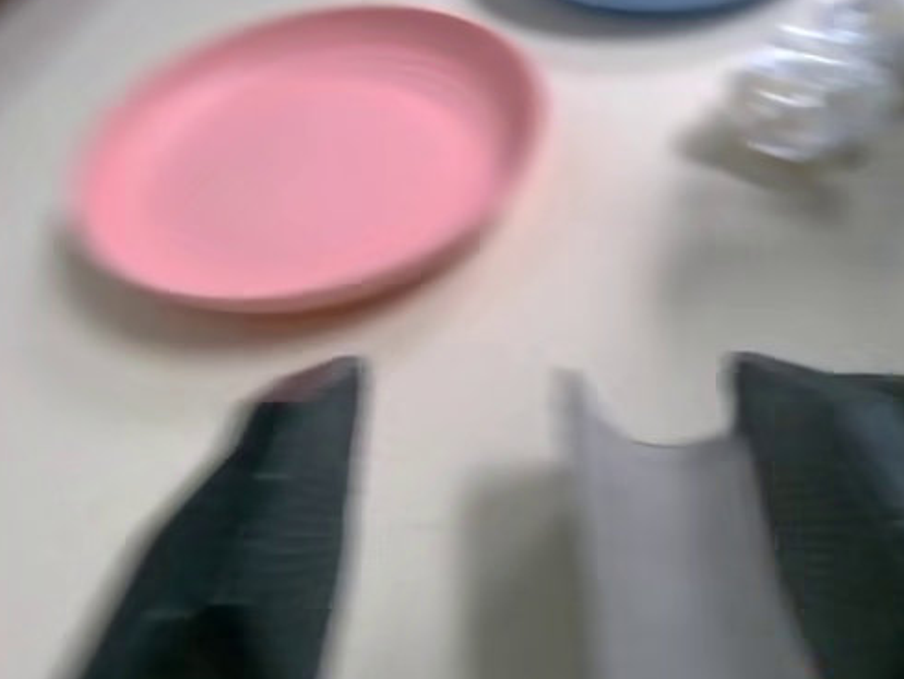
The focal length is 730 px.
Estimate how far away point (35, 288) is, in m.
0.285
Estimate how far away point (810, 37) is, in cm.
29.0
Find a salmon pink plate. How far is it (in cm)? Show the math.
Location: (227, 216)
Endpoints: (75, 213), (543, 109)
Span in pixels = sqrt((543 - 75)^2 + (213 - 109)^2) = 479 px
True span ≈ 19.1 cm
Depth = focal length * true span / span in pixels = 730 * 19.1 / 479 = 29.1 cm
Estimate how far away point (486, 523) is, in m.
0.199
